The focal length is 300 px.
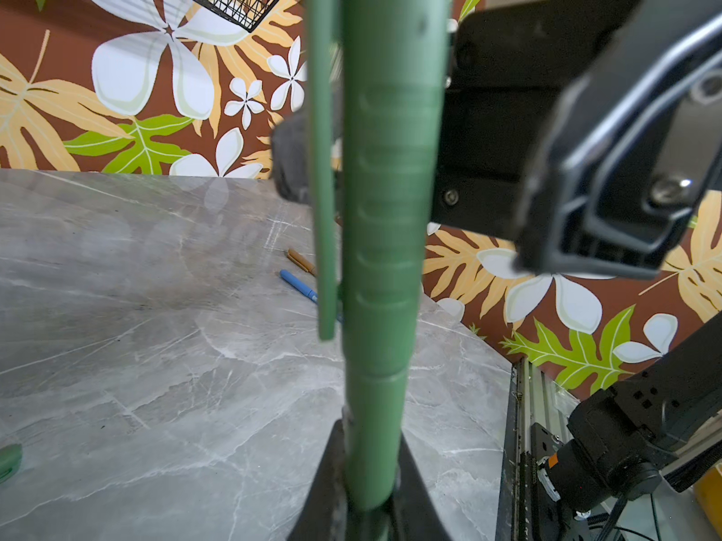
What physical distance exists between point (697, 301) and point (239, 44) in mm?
910

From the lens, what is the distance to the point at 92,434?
23.2cm

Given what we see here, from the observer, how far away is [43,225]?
35.4 centimetres

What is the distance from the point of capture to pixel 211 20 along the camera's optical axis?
48.4cm

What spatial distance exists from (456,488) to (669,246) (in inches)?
14.20

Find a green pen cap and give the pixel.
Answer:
[386, 187]

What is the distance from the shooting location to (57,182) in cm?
41.7

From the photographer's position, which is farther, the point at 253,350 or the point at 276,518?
the point at 253,350

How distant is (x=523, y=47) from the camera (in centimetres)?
9.2

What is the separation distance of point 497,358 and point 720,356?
0.360 metres

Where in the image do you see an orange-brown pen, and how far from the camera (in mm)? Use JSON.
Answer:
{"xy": [300, 259], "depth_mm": 541}

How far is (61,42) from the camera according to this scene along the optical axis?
372 mm

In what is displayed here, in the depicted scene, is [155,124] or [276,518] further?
[155,124]

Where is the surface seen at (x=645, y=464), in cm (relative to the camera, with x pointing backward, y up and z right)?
(-31.2, -18.8, 29.5)

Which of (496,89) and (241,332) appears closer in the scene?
(496,89)

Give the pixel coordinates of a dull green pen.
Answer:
(372, 420)

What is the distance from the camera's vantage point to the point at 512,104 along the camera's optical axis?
0.327 ft

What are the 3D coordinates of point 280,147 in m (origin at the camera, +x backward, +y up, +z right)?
(-0.066, 0.025, -0.017)

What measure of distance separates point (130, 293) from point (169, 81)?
34.7 centimetres

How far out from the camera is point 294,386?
0.345 meters
